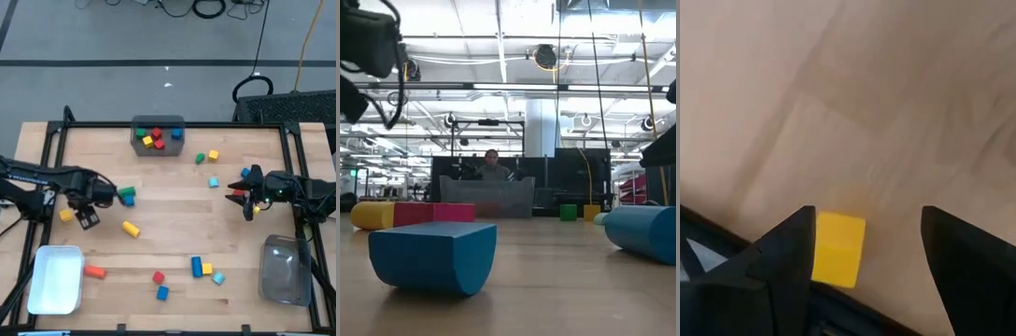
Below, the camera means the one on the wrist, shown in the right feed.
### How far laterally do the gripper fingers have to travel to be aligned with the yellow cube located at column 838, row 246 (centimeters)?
1.0 cm to the left.

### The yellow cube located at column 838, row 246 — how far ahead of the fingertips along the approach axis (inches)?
Approx. 1.8 in.

